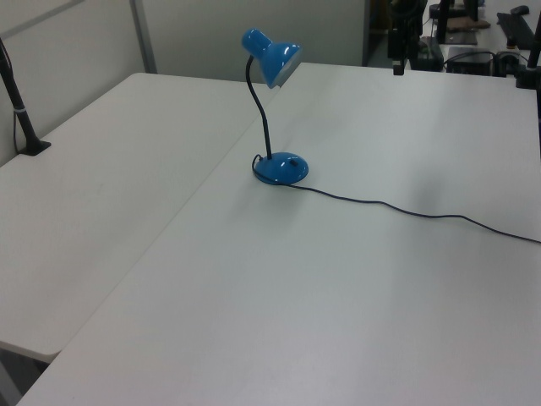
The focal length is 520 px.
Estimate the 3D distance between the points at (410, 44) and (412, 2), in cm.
13.4
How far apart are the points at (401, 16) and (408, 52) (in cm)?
13.3
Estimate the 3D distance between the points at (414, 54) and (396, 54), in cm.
12.2
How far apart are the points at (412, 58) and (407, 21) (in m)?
0.119
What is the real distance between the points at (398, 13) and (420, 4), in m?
0.046
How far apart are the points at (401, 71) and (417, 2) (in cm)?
13.9
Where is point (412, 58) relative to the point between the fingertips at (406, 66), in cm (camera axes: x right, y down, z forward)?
2.1, -2.5, 2.8
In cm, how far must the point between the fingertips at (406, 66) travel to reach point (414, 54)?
4.4
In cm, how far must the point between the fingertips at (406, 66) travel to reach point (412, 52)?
4.5
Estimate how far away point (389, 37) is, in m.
1.039
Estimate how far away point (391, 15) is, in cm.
104.8
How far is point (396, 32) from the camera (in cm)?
102.7
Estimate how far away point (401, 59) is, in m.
1.074
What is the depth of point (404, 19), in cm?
103.8
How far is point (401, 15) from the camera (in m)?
1.034
